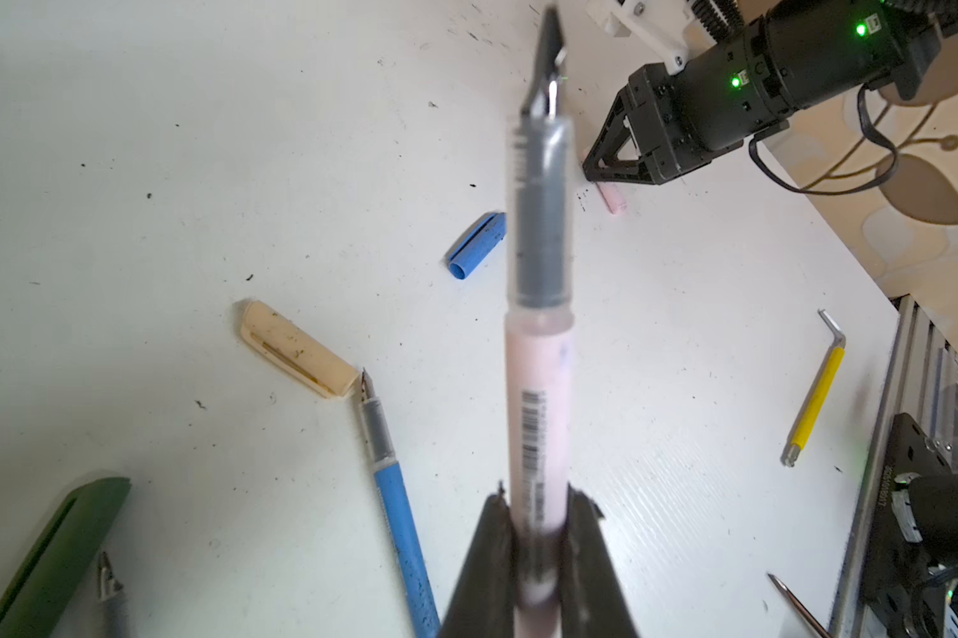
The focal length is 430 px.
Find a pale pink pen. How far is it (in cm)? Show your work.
Location: (537, 292)
Endpoints: (505, 332), (572, 332)
Size in pixels = 572 − 505 = 67 px
Real size ≈ 1.1 cm
Distance from the camera = focal length × real size / size in pixels = 430 × 1.1 / 67 = 7.1 cm
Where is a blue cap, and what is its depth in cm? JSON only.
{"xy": [482, 237], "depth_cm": 27.1}
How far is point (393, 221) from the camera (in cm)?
25.8
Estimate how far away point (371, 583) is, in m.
0.183
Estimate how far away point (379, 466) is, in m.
0.195
